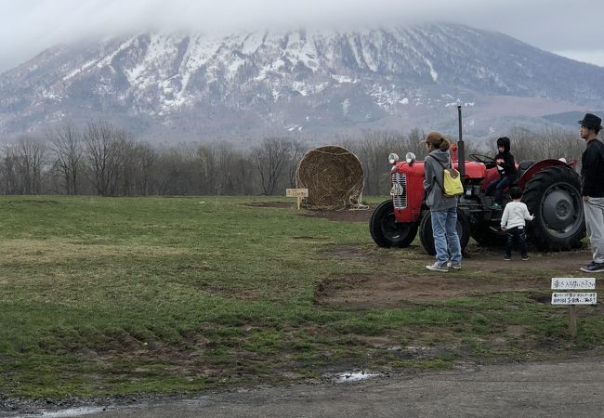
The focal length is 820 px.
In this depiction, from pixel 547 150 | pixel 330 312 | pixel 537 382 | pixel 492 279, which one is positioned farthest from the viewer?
pixel 547 150

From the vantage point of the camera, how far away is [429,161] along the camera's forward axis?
1283cm

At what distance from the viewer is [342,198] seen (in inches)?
1438

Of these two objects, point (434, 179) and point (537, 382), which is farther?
point (434, 179)

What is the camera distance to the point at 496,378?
6.83 meters

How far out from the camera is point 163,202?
3747cm

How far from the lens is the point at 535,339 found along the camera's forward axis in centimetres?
819

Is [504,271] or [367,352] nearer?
[367,352]

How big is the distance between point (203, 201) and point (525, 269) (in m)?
30.5

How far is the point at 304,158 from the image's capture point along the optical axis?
36.8 m

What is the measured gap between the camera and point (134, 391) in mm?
6535

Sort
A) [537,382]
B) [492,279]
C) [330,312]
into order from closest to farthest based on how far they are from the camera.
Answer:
[537,382] < [330,312] < [492,279]

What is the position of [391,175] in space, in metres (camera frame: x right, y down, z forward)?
(1.71, -0.65, 15.75)

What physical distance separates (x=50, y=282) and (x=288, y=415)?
5975 millimetres

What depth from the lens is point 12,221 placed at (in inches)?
869

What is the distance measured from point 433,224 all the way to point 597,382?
639cm

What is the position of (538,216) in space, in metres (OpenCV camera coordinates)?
(4.28, 0.14, 14.91)

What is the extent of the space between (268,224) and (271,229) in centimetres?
246

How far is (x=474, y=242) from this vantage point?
1733 cm

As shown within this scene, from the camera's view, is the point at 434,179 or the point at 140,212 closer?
the point at 434,179

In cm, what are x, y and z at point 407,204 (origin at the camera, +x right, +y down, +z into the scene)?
(198, -8, 1546)

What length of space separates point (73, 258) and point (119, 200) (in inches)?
1057

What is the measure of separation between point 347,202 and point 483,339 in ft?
92.4
